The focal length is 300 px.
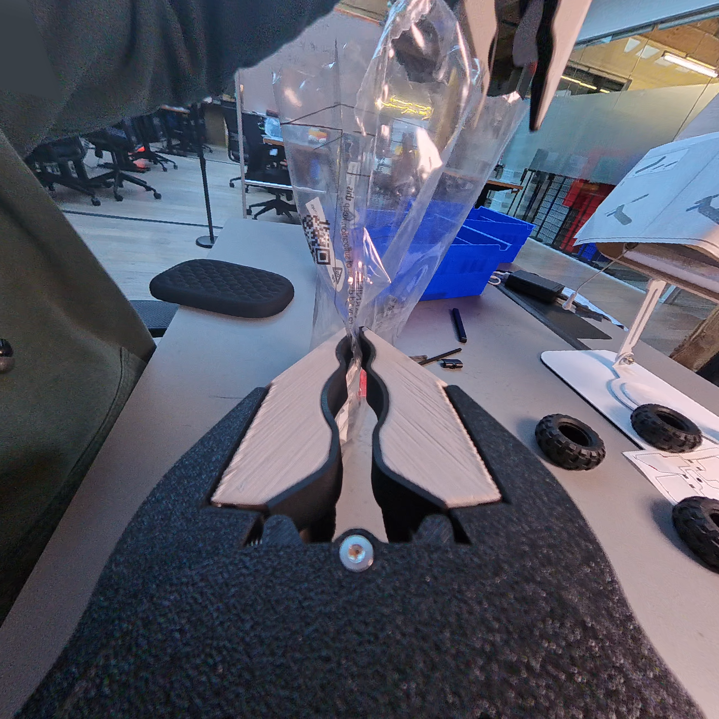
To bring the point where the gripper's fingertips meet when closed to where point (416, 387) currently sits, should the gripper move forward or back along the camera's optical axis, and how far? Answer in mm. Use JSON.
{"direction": "back", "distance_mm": 57}

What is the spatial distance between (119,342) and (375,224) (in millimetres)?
302

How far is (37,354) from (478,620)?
11.62 inches

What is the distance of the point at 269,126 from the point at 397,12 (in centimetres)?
315.0

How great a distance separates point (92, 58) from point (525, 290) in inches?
27.52

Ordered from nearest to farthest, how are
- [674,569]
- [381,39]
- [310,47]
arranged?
[381,39], [674,569], [310,47]

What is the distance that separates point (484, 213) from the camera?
2.958ft

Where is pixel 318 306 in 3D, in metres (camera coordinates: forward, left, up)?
(0.146, 0.020, 0.026)

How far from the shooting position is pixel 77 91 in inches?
9.56

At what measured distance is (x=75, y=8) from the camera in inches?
8.25

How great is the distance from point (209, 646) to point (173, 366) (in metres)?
0.309

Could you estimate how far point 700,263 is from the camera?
0.282m

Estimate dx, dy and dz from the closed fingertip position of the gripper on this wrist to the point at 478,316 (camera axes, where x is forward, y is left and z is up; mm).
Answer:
(363, -204, 58)

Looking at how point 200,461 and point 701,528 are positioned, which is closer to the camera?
point 200,461

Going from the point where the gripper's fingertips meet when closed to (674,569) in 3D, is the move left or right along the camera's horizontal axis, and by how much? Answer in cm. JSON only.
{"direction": "right", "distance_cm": 22.5}

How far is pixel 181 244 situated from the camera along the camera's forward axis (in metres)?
2.373

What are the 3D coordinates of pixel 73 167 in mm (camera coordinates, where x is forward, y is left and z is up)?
(3144, 2980, 2000)

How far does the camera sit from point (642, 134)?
3.437m

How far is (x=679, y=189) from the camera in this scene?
12.24 inches

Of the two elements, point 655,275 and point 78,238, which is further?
point 655,275

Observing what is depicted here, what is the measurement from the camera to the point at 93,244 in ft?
6.949

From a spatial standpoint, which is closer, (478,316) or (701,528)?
(701,528)

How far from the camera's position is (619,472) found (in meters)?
0.282

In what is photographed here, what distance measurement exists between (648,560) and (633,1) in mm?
5943

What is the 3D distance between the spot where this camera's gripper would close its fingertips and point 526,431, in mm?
245

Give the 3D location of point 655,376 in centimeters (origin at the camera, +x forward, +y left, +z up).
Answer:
(44.2, -43.3, -2.4)

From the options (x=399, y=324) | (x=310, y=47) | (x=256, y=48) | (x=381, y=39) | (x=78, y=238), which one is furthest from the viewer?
(x=310, y=47)
